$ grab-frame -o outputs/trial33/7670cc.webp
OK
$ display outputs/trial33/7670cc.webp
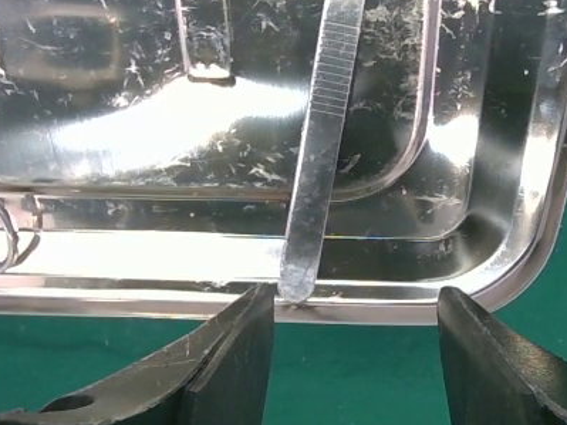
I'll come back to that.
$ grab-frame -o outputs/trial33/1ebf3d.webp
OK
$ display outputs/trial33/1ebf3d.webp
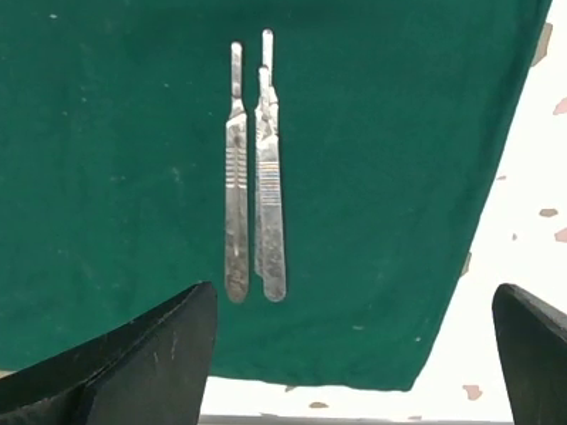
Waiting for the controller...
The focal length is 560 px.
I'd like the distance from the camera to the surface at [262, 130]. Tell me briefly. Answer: The camera is 9.7 inches from the surface at [262, 130].
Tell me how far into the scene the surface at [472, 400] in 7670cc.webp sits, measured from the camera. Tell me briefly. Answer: 3.9 inches or so.
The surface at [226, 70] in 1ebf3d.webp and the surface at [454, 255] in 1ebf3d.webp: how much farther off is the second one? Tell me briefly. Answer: Depth difference is 1.9 inches.
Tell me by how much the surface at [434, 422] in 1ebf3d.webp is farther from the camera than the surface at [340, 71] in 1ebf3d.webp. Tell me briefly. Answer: The surface at [434, 422] in 1ebf3d.webp sits 5.4 inches further back.
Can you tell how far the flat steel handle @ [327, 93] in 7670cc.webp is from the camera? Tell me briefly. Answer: 5.7 inches or so.
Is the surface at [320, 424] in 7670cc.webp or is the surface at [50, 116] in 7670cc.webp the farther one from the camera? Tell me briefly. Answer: The surface at [320, 424] in 7670cc.webp, it's more distant.
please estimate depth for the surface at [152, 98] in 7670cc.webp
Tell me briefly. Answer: Around 6.0 inches.
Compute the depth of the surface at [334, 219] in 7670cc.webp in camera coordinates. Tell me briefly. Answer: Roughly 6.4 inches from the viewpoint.
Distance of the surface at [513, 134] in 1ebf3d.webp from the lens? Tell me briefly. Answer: It's roughly 9.8 inches from the lens.
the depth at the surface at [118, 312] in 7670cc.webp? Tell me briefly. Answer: Maybe 7.3 inches.
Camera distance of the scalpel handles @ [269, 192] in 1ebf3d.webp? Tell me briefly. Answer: I'd say 10.4 inches.
